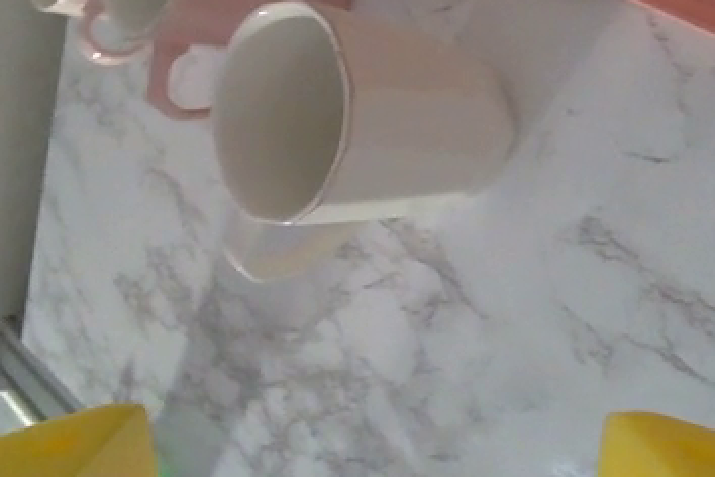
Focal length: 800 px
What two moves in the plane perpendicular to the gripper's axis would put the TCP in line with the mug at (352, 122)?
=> 0.3 inches left, 1.4 inches down
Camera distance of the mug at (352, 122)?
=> 10.6 inches
